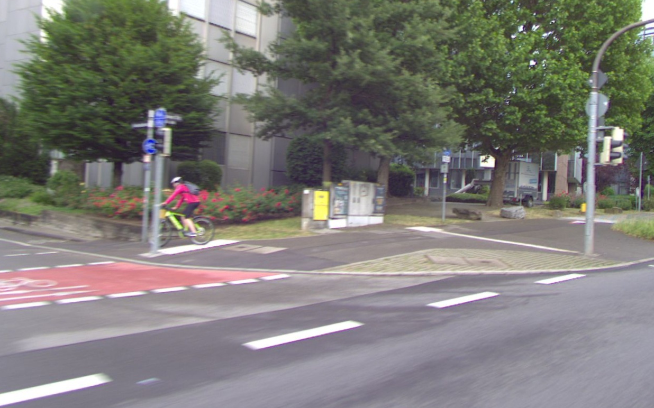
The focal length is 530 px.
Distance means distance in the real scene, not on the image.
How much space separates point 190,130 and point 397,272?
11296mm

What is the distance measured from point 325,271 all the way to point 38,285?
191 inches

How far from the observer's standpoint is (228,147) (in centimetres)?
2609

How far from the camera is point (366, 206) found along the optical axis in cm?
1757

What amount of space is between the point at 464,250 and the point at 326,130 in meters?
6.78

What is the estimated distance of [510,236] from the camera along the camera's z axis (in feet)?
51.7

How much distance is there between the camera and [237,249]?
40.6 ft

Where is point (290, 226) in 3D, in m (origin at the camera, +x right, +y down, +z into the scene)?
(-1.13, 0.66, 16.22)

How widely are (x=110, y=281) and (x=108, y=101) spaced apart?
10.3 meters

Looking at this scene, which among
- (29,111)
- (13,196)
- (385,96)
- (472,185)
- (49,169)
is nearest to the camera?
(385,96)

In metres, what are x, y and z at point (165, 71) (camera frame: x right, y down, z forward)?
(-5.57, -4.39, 17.81)

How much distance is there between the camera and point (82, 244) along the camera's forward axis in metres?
15.0

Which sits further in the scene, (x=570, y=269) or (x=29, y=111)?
(x=29, y=111)

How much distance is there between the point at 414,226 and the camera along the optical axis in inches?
669

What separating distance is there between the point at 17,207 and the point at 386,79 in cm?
1755

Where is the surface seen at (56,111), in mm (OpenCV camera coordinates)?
(-9273, -3069, 17713)

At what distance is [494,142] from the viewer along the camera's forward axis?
27783 mm

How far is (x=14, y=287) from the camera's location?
8112mm

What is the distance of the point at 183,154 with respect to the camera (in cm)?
2035

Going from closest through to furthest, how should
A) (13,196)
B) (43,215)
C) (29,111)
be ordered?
(29,111)
(43,215)
(13,196)

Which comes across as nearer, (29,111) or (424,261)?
(424,261)

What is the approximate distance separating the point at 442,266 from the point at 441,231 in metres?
5.75

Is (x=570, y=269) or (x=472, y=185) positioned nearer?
(x=570, y=269)
